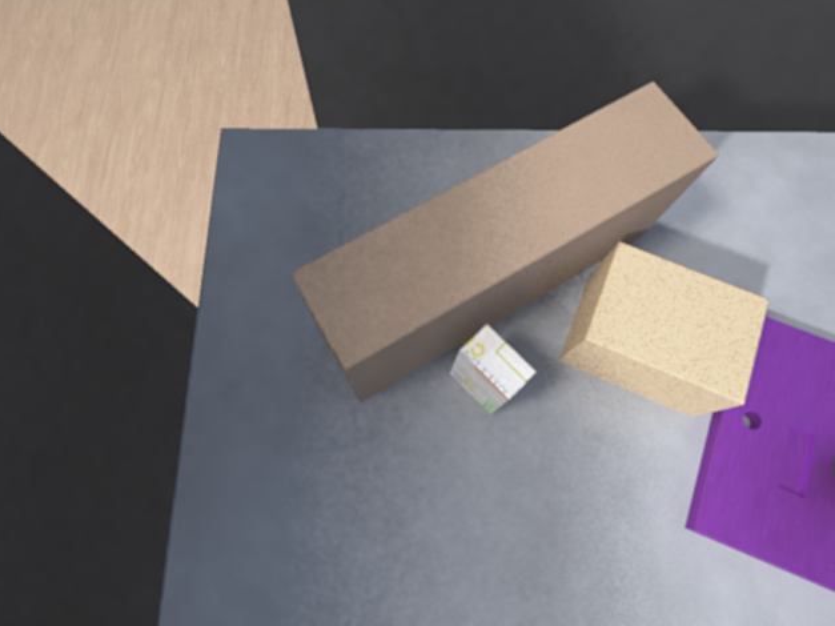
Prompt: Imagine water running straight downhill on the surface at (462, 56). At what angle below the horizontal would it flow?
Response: 90°

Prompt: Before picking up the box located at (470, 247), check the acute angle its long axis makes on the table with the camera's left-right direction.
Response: 31°

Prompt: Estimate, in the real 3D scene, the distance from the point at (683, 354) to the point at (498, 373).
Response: 4 inches

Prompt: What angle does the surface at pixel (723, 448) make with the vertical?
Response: 90°

